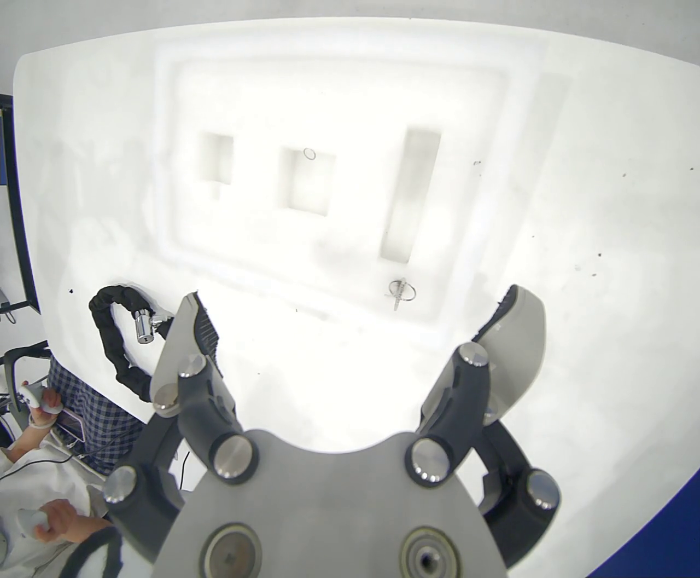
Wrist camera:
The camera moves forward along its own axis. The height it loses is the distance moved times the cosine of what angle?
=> 25 degrees.
